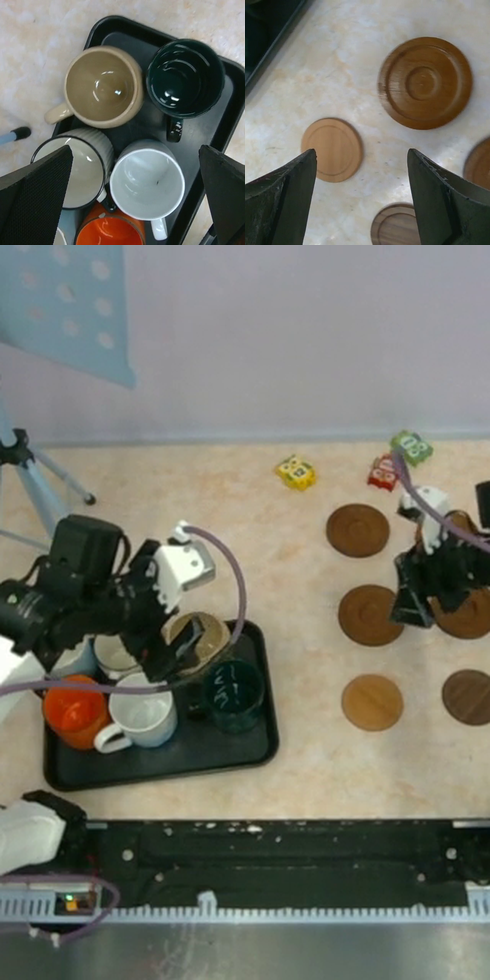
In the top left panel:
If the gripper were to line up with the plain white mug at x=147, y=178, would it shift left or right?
right
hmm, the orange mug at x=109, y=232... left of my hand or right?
left
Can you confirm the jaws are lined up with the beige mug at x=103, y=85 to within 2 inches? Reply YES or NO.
NO
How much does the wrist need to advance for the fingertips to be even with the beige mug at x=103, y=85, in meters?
0.143 meters
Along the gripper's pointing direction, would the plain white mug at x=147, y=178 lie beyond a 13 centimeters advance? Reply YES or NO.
NO
